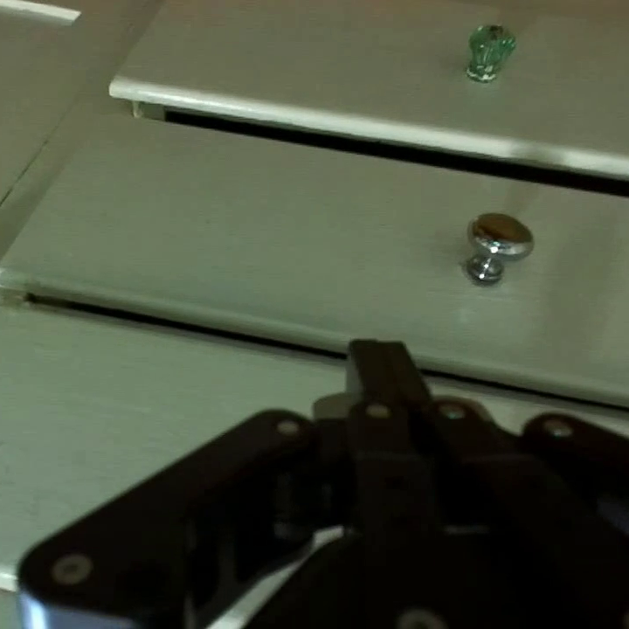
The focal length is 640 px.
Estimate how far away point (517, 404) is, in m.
0.270
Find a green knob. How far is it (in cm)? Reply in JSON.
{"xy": [489, 52], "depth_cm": 40.2}
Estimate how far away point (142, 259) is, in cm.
29.9
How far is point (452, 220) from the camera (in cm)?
33.7
